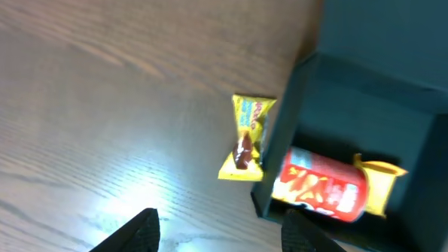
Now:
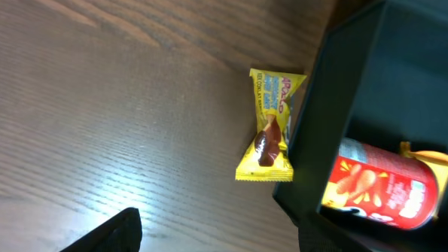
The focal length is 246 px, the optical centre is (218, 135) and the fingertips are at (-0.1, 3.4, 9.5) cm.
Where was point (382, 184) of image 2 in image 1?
[323, 185]
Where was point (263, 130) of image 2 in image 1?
[238, 142]
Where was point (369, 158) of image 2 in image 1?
[314, 165]
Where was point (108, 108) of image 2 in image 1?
[128, 122]
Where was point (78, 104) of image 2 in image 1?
[107, 119]
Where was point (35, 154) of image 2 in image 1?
[77, 155]
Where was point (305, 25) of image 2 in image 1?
[278, 61]
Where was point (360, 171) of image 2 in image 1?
[305, 174]
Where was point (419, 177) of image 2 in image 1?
[354, 181]
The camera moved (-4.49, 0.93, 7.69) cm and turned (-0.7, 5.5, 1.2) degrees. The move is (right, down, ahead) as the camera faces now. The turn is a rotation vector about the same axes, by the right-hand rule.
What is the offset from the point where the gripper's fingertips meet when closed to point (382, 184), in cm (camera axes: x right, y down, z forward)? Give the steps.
Match in image 1: (323, 185)
Lens distortion: small
Corrected for the turn = (323, 185) rotated by (0.7, -5.5, -1.2) degrees = (297, 178)
Shift in x = 297 - 382 = -85 px
Pixels from centre = 297 - 218 = 79 px
Depth = (focal length * move right - pixels from centre * move ahead) / shift = (246 * (-4.49) - 79 * 7.69) / (-85) = (-1104.54 - 607.51) / (-85) = -1712.05 / (-85) = 20.1 cm
Right of the camera: about 13.6 cm
Down from the camera: about 4.1 cm
From the fingertips = (right, down, depth) - fingertips = (13.6, 4.1, 20.1) - (-0.1, 3.4, 9.5) = (13.7, 0.7, 10.6) cm
Would the fingertips close on that exact spot? no
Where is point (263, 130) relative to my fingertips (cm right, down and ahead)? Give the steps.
Match in image 1: (238, 142)
Lens distortion: small
Corrected for the turn = (238, 142) rotated by (0.7, -5.5, -1.2) degrees = (214, 139)
Shift in x = 214 - 263 = -49 px
Pixels from centre = 214 - 218 = -4 px
Depth = (focal length * move right - pixels from centre * move ahead) / shift = (246 * (-4.49) - (-4) * 7.69) / (-49) = (-1104.54 - (-30.76)) / (-49) = -1073.78 / (-49) = 21.9 cm
Right of the camera = (x - centre x) * depth / focal length = (263 - 218) * 21.9 / 246 = 4.0 cm
Down from the camera = (y - centre y) * depth / focal length = (130 - 135) * 21.9 / 246 = -0.4 cm
From the fingertips = (right, down, depth) - fingertips = (4.0, -0.4, 21.9) - (-0.1, 3.4, 9.5) = (4.1, -3.8, 12.4) cm
Would the fingertips close on that exact spot? no
